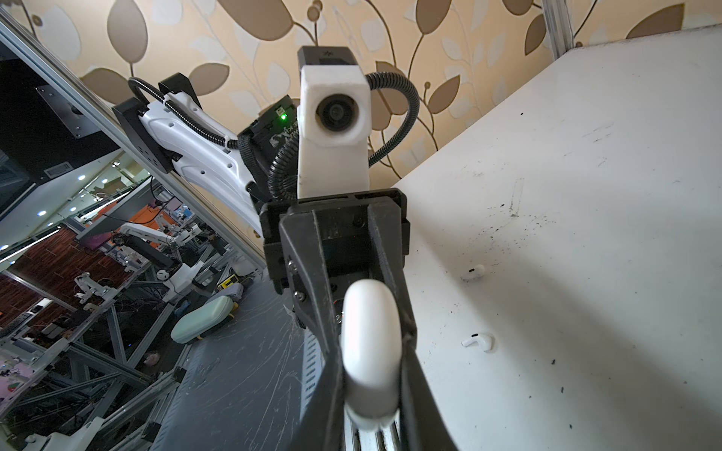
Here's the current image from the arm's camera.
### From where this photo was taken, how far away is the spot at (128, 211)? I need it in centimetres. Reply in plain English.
The z-distance from the camera to the spot at (128, 211) is 80.3cm.

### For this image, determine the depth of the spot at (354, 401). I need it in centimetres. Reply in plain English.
The distance from the camera to the spot at (354, 401) is 8.0cm.

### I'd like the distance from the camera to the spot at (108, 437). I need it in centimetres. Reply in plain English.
The camera is separated from the spot at (108, 437) by 59.8cm.

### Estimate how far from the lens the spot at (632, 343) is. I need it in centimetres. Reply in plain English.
The estimated depth of the spot at (632, 343) from the camera is 21.0cm.

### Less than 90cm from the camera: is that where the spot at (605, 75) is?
yes

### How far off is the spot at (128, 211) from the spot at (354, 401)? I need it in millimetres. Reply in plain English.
Going straight from the spot at (354, 401) to the spot at (128, 211) covers 1055mm.

